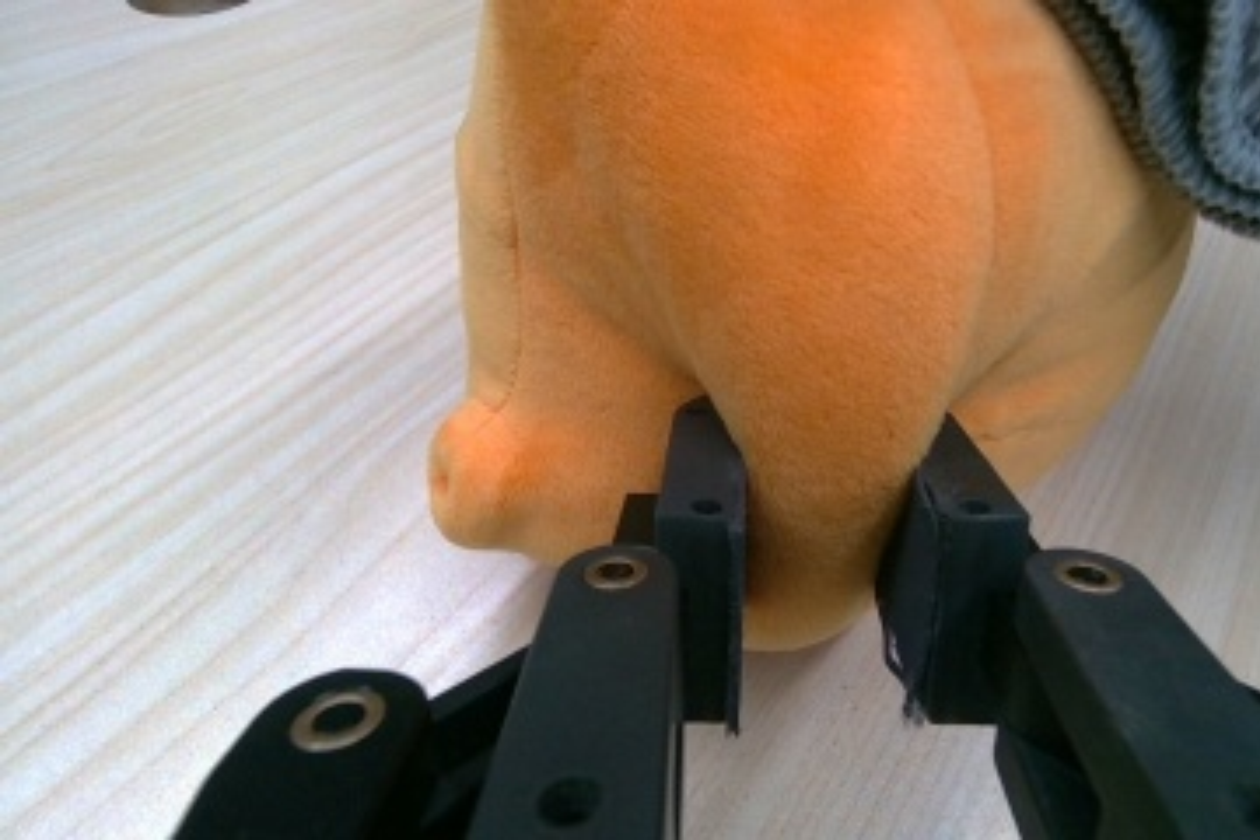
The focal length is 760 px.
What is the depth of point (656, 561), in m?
0.072
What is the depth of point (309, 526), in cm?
15.3
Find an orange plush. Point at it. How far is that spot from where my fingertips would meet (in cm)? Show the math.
Where the fingertips would meet: pixel (806, 470), depth ≈ 11.4 cm
Orange plush: pixel (817, 215), depth ≈ 7.2 cm
Forward = object depth − fingertip depth = 7.2 − 11.4 = -4.2 cm
Right of the fingertips ≈ -0.2 cm
Down from the fingertips ≈ -2.7 cm
Total distance = √(forward² + right² + down²) = √((-4.2)² + (-0.2)² + (-2.7)²) = 5.0 cm
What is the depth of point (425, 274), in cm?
20.2
